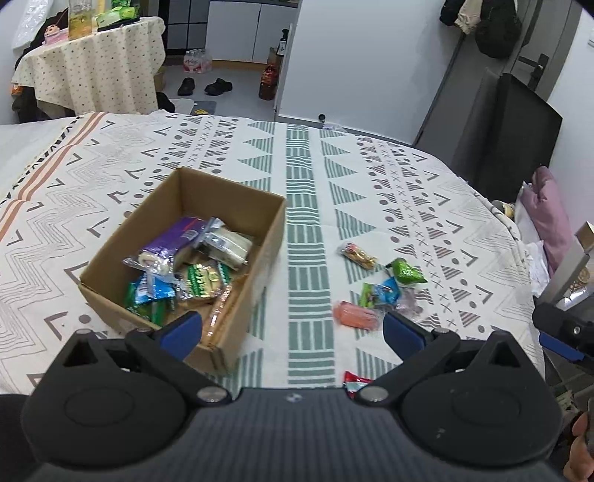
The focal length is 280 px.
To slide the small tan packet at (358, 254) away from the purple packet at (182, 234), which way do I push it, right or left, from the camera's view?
Right
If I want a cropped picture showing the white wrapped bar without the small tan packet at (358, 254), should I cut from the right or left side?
Right
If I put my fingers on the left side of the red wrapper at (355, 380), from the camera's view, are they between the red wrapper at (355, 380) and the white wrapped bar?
Yes
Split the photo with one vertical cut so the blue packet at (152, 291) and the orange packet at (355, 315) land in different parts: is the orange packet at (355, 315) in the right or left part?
Right
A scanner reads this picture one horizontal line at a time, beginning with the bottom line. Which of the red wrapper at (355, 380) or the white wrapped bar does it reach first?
The red wrapper
